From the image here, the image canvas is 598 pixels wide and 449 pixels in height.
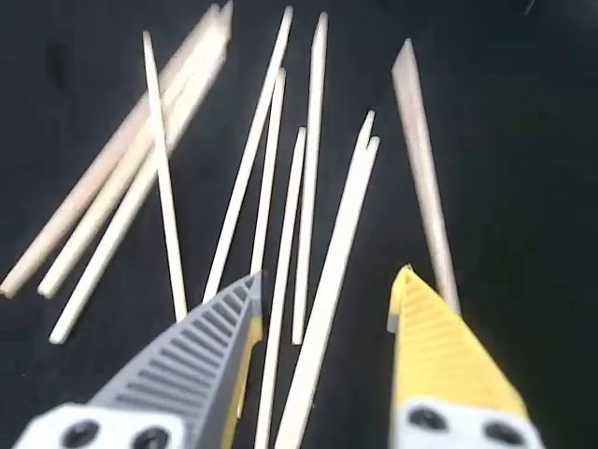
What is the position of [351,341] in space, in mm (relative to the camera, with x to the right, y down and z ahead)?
(36, 70, 244)

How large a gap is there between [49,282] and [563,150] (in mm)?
330

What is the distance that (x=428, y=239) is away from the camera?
26.2cm

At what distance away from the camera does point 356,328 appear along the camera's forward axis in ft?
0.805

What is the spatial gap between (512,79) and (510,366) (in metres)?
0.184

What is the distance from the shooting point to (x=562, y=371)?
10.15 inches

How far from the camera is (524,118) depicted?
285 millimetres

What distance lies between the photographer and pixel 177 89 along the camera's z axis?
26.2 cm

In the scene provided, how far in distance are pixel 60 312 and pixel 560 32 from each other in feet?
1.199

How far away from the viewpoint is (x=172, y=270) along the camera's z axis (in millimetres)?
237

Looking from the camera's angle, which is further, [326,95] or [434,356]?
[326,95]

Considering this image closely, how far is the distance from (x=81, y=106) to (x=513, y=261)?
279 mm

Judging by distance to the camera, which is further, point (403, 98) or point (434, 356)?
point (403, 98)

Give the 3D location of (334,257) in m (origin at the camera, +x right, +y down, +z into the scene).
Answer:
(0.026, 0.023, 0.249)

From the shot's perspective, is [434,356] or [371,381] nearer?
[434,356]

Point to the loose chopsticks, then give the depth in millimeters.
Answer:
(308, 215), 252 millimeters

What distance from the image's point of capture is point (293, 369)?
0.236m

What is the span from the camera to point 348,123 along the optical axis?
0.270 m
